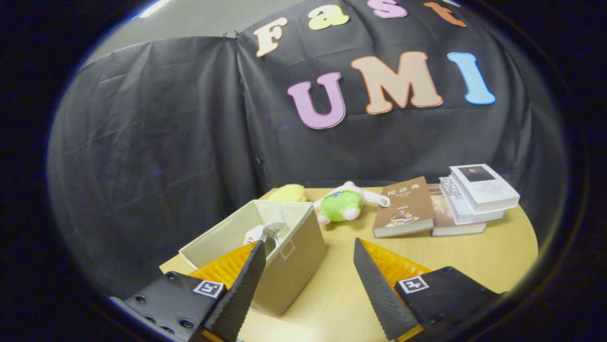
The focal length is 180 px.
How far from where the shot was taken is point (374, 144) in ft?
2.79

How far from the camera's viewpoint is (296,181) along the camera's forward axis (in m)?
1.18

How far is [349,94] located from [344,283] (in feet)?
2.99

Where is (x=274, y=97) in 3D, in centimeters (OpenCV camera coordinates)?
(-19.4, -54.9, 106.2)

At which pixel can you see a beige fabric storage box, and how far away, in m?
[295,263], 0.298 m

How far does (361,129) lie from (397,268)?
872mm

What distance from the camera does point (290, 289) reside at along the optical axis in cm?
27.4

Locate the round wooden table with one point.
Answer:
(339, 304)

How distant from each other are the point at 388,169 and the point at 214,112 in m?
1.16

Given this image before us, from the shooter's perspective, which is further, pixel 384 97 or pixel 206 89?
pixel 206 89

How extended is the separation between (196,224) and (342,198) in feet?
2.68

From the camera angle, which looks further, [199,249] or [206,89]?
[206,89]

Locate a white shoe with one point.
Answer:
(265,232)

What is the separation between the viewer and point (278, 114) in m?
1.08

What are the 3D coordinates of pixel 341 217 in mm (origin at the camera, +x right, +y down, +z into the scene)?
(115, 160, 511)

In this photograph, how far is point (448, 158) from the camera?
0.66 metres

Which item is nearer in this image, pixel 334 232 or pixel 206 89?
pixel 334 232

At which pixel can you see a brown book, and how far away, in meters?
[405, 206], 0.455 meters

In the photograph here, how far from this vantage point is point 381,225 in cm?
42.5

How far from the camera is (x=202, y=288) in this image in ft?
0.19

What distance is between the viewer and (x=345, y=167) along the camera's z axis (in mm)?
977
